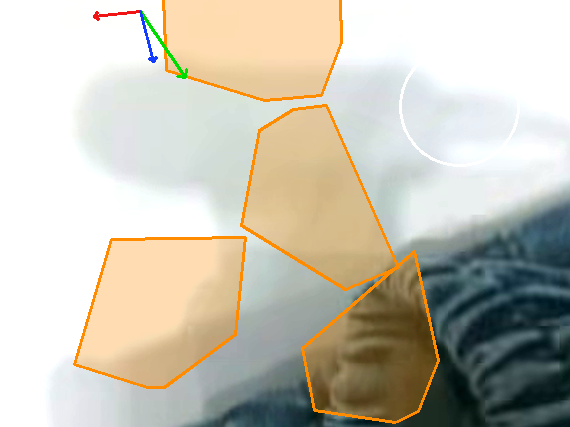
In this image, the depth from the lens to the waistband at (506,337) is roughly 5.2 in.
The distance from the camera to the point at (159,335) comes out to 6.7 in.
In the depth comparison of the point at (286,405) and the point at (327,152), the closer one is the point at (286,405).
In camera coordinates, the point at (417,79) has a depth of 7.0 in.
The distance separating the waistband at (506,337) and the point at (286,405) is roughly 1.9 in.
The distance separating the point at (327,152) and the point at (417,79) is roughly 1.1 in.
